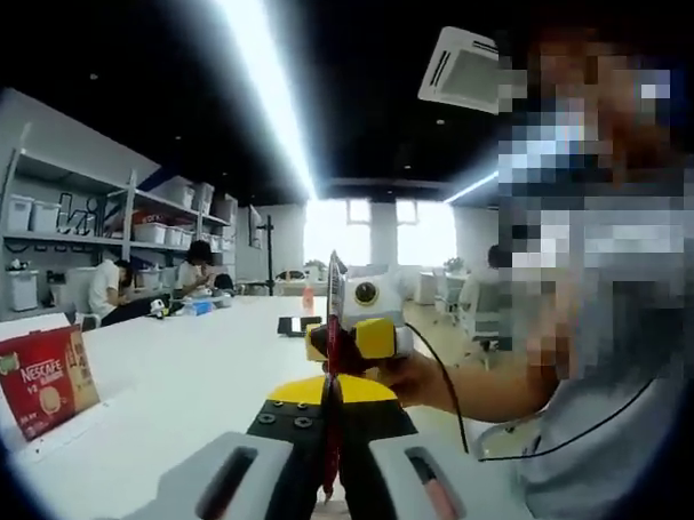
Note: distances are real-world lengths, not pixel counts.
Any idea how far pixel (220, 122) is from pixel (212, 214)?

Estimated: 231.7 centimetres.

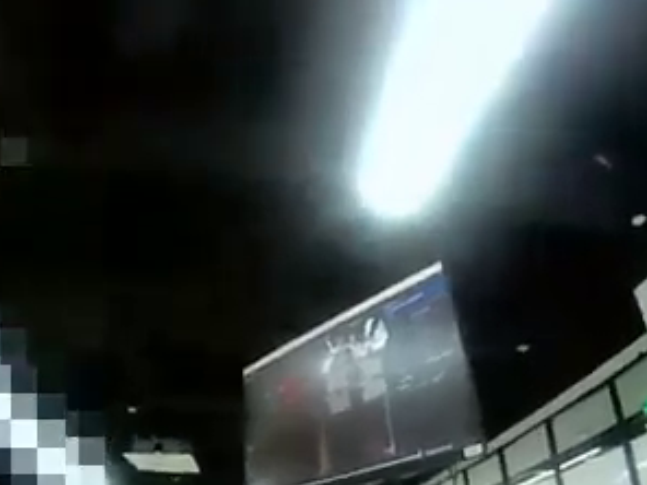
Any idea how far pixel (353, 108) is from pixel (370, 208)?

Estimated: 59.6 centimetres.

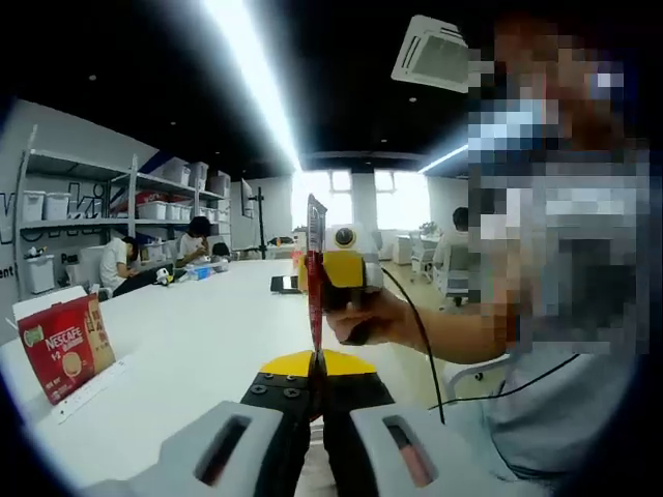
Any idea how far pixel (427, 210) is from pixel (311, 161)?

Estimated: 312.0 centimetres.

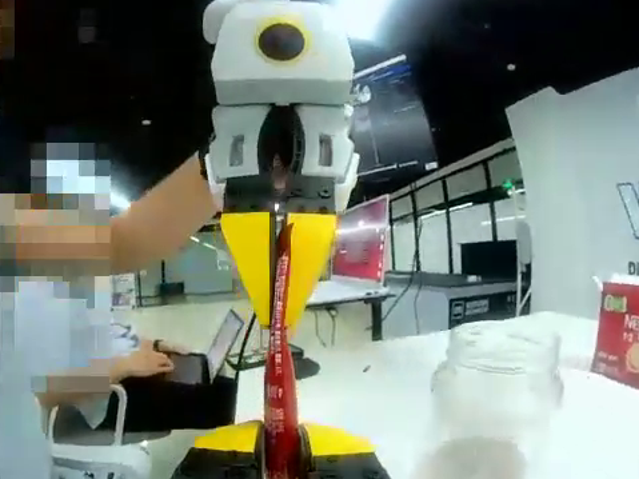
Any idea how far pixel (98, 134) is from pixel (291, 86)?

Estimated: 349.1 centimetres.

